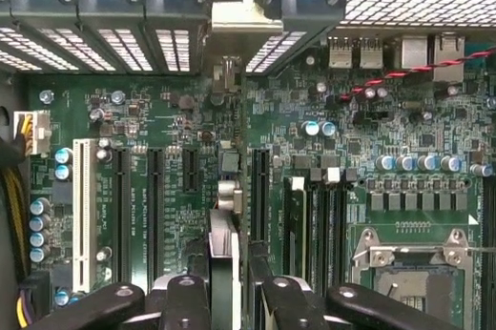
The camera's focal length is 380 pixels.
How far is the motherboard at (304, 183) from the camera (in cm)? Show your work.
Real size: about 27.9 cm
Edge pixels: (31, 167), (491, 194)
Size in the image = sqrt((491 - 31)^2 + (194 - 167)^2) = 461 px
Distance from the camera = focal length * real size / size in the image = 380 * 27.9 / 461 = 23.0 cm
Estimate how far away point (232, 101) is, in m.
0.224
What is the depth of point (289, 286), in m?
0.105
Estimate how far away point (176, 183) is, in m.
0.223
